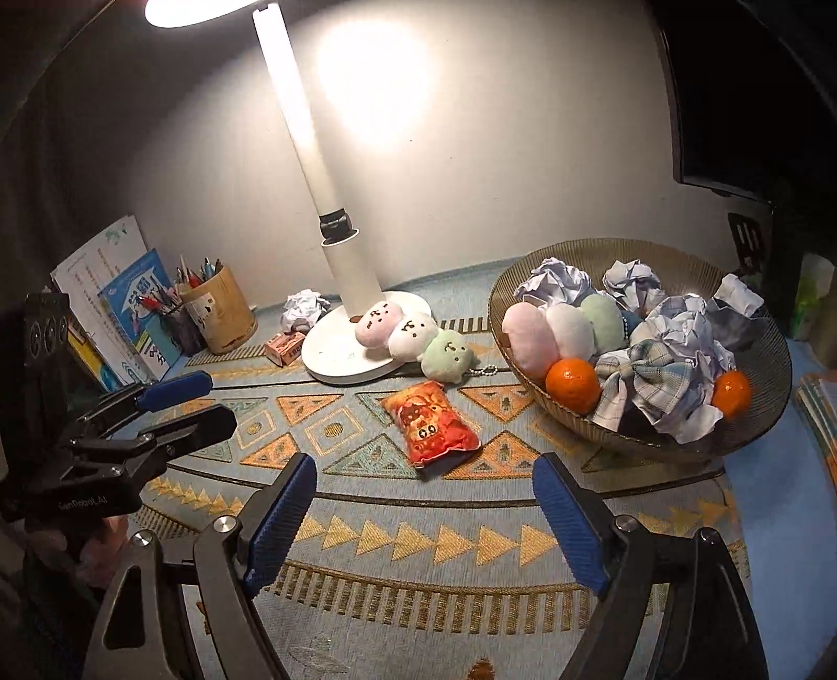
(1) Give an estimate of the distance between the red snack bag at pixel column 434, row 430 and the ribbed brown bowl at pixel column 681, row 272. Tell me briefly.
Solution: Close to 30.9 cm.
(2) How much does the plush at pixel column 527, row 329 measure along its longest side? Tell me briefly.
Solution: It measures roughly 5.4 cm.
